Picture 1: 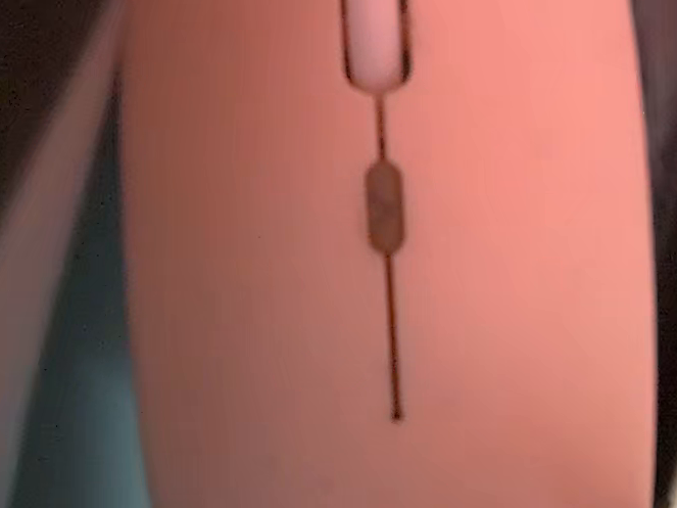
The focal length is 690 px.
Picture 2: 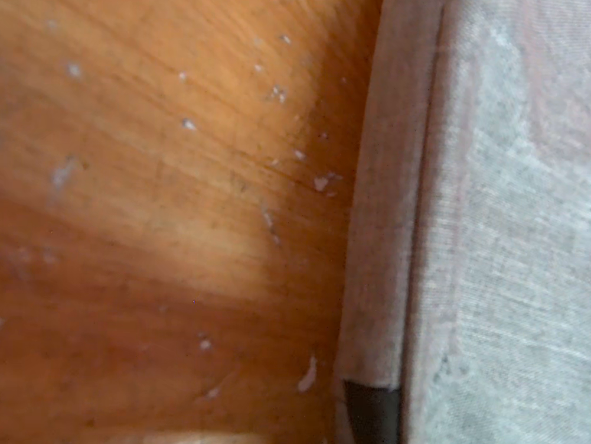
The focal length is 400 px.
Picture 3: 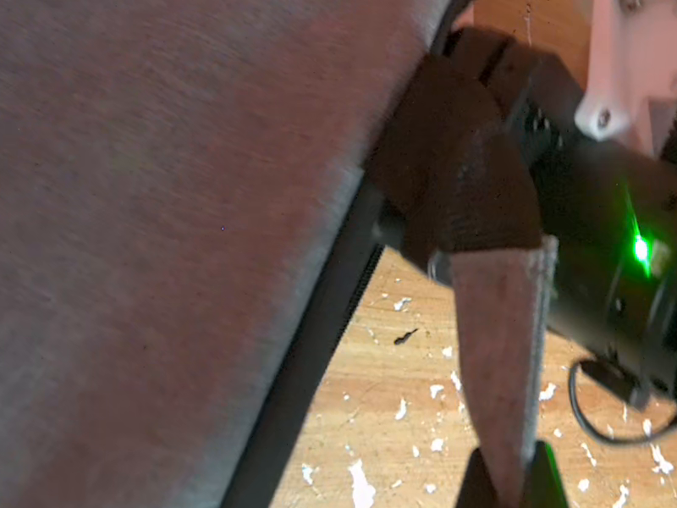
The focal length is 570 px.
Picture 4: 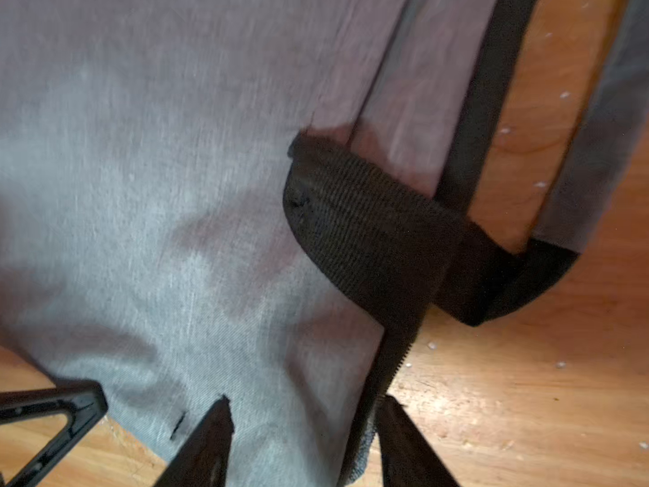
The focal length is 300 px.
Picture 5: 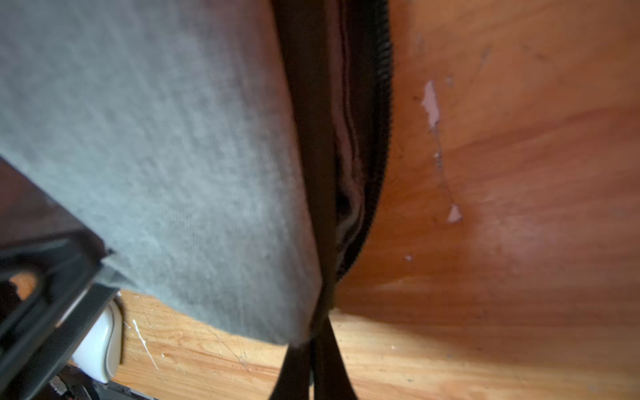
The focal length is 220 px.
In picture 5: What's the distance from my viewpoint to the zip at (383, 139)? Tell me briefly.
Somewhere near 7.1 cm.
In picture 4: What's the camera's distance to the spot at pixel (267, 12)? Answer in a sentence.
It's roughly 11.5 cm from the lens.
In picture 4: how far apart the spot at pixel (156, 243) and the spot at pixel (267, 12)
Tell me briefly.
Somewhere around 10.1 cm.
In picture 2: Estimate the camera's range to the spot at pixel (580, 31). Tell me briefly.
Somewhere near 11.1 cm.
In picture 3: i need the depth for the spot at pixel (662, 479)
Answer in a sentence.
I'd estimate 31.4 cm.
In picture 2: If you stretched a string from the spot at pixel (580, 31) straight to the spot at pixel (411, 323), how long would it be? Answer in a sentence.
It's about 10.5 cm.
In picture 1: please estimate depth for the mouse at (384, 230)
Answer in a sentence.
The depth is 6.9 cm.
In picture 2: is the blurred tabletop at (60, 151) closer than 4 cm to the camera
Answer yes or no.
no
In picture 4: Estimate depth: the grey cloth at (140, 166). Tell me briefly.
13.2 cm, roughly.
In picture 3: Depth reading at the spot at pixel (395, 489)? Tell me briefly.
About 27.7 cm.
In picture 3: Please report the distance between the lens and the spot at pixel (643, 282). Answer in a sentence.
The camera is 13.7 cm from the spot at pixel (643, 282).
